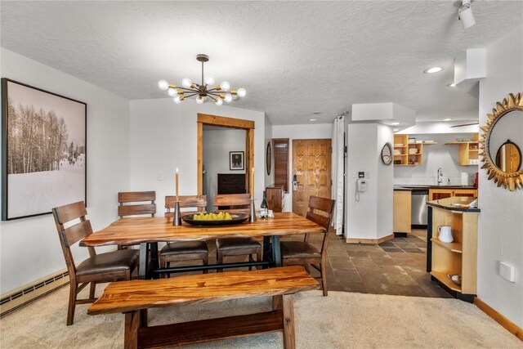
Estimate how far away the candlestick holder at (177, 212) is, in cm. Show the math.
Endpoints: (177, 200), (177, 226)
Real size ≈ 21.8 cm
Size in the image = 226 − 200 = 26 px
Focal length ≈ 270 px
Distance = focal length × real size / size in the image = 270 × 21.8 / 26 = 226.4 cm
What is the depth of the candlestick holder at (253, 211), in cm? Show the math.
Endpoints: (252, 196), (252, 222)
Real size ≈ 23.1 cm
Size in the image = 222 − 196 = 26 px
Distance = focal length × real size / size in the image = 270 × 23.1 / 26 = 239.9 cm
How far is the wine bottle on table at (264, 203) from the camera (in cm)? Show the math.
Endpoints: (264, 190), (264, 217)
Real size ≈ 26.1 cm
Size in the image = 217 − 190 = 27 px
Distance = focal length × real size / size in the image = 270 × 26.1 / 27 = 261.0 cm
